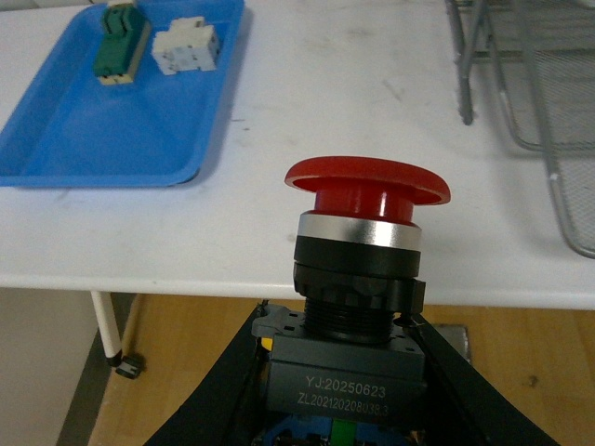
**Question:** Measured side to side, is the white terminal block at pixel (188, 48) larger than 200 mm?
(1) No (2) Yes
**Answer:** 1

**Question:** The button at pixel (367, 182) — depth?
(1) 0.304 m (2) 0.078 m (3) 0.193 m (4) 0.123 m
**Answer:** 2

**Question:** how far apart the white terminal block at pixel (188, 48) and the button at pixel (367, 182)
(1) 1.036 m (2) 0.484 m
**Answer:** 2

